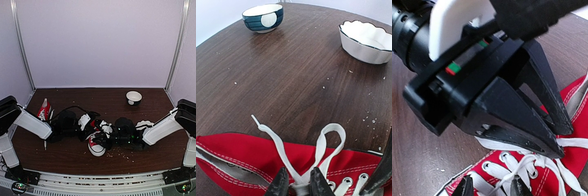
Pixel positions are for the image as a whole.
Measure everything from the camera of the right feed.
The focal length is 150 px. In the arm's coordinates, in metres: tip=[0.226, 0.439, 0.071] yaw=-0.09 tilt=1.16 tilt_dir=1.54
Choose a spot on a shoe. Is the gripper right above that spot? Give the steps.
Shoe: pixel (578, 125)
Where the gripper would land: (493, 184)
Error right in the image ≈ 0.087 m
Error up in the image ≈ 0.048 m
Image right, in the arm's axes = (cos(yaw), sin(yaw)) = (cos(-0.09), sin(-0.09)) = (0.996, -0.090)
Image up, in the arm's axes = (-sin(yaw), cos(yaw)) = (0.090, 0.996)
Move = error right * image right + error up * image up = 0.087 * (0.996, -0.090) + 0.048 * (0.090, 0.996) = (0.091, 0.040) m
New position = tip + move = (0.226, 0.439) + (0.091, 0.040) = (0.317, 0.479) m
Length of the move = sqrt(0.091^2 + 0.040^2) = 0.099 m
Lined up (within 0.02 m)? 0.099 >= 0.02, so no
